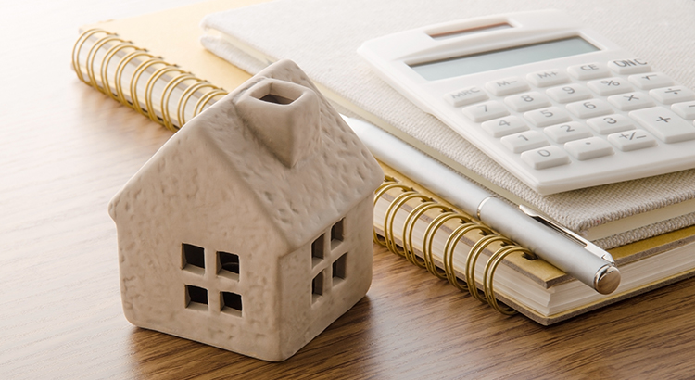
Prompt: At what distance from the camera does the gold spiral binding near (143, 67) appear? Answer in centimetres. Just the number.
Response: 55.7

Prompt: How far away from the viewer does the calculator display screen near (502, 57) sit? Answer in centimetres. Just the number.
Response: 50.7

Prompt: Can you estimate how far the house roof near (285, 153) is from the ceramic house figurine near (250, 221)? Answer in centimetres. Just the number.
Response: 2.3

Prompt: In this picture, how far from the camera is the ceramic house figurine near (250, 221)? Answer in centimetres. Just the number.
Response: 36.3

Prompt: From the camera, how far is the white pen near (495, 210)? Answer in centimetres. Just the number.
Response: 42.7

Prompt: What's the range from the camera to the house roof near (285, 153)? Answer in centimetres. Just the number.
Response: 36.8

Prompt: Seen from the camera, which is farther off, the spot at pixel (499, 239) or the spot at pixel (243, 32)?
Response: spot at pixel (243, 32)

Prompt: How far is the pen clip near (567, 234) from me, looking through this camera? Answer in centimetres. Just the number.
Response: 41.4

